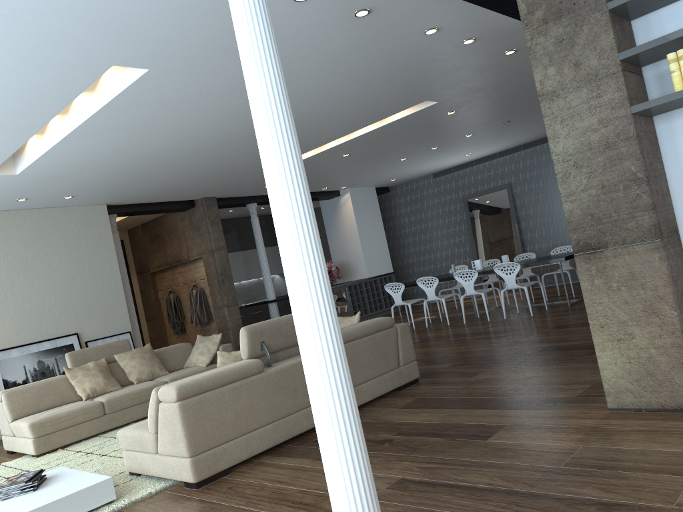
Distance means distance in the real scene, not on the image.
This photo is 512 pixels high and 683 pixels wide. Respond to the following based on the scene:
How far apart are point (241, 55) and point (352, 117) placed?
16.0ft

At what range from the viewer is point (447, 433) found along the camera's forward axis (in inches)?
156

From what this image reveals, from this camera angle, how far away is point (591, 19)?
136 inches

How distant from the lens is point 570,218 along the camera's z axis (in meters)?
3.70

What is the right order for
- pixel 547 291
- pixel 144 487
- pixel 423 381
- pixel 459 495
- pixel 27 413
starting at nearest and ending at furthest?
pixel 459 495 → pixel 144 487 → pixel 423 381 → pixel 27 413 → pixel 547 291

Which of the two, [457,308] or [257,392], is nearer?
[257,392]

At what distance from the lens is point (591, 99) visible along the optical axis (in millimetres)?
3523

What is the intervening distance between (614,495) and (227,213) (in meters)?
11.4

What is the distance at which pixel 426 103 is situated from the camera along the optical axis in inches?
292

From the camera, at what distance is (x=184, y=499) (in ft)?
12.3

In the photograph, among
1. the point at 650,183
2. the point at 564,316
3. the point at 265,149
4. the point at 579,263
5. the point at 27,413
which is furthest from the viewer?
the point at 564,316

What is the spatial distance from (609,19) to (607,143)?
707 millimetres

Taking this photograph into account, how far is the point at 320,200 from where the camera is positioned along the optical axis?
44.3 feet

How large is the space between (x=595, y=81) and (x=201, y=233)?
27.0 feet

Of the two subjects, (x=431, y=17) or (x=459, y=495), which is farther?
(x=431, y=17)

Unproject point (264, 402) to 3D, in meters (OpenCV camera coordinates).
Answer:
(-0.57, 1.08, 4.36)

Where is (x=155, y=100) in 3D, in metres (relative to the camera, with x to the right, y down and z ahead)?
(-1.62, -1.35, 5.13)

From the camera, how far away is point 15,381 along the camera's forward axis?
778cm

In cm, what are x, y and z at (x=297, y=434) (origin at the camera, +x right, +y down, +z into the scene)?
(-34, 137, 453)

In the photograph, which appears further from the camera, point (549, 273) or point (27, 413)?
point (549, 273)

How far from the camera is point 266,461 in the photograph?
165 inches

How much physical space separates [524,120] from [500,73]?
130 inches

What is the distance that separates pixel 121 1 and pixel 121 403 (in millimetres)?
4595
